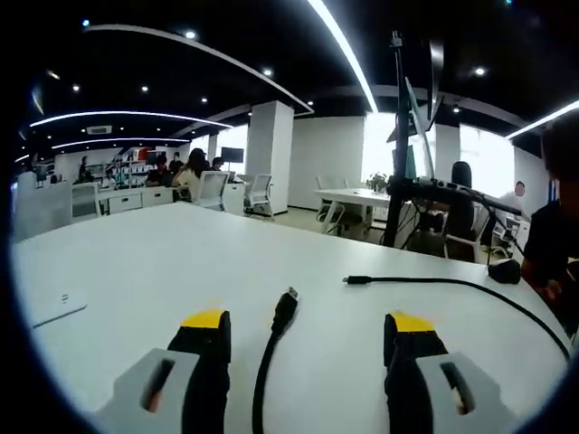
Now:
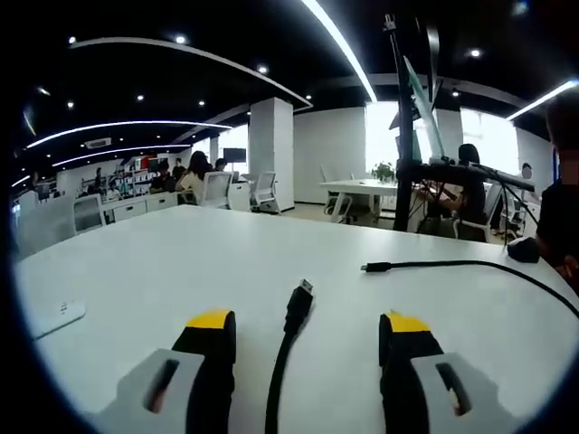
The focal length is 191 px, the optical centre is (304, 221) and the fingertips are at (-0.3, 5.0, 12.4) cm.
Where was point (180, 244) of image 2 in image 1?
[178, 244]
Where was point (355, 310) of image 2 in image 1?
[336, 317]
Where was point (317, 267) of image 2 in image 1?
[304, 275]
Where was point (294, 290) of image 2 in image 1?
[282, 295]
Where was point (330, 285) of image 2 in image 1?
[315, 293]
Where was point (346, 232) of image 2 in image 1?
[334, 244]
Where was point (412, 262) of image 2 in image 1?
[394, 277]
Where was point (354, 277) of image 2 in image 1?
[336, 287]
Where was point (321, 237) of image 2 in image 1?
[310, 247]
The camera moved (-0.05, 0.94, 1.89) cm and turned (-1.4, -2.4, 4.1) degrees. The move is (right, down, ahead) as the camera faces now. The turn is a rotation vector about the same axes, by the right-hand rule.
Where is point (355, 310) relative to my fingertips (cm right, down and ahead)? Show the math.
Match in image 1: (336, 317)
Lens distortion: small
Corrected for the turn = (336, 317) rotated by (1.4, 2.4, -4.1) degrees = (350, 309)
Shift in x = 350 − 355 = -5 px, too small to triangulate
Depth by eye ≈ 14.3 cm
Right of the camera ≈ 4.3 cm
Down from the camera ≈ 7.4 cm
Offset = (right, down, depth) − fingertips = (4.3, 7.4, 14.3) − (-0.3, 5.0, 12.4) = (4.6, 2.4, 1.9) cm
Between the fingers? no
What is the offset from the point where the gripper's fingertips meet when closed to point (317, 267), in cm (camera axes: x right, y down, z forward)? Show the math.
Match in image 1: (304, 275)
Lens distortion: small
Corrected for the turn = (304, 275) rotated by (1.4, 2.4, -4.1) degrees = (316, 270)
Shift in y = 270 − 267 = 3 px, too small to triangulate
Depth by eye ≈ 22.2 cm
Right of the camera = (x − centre x) × depth ÷ focal length = (317 − 304) × 22.2 ÷ 191 = 1.5 cm
Down from the camera = (y − centre y) × depth ÷ focal length = (267 − 221) × 22.2 ÷ 191 = 5.3 cm
Offset = (right, down, depth) − fingertips = (1.5, 5.3, 22.2) − (-0.3, 5.0, 12.4) = (1.8, 0.3, 9.8) cm
Between the fingers? no
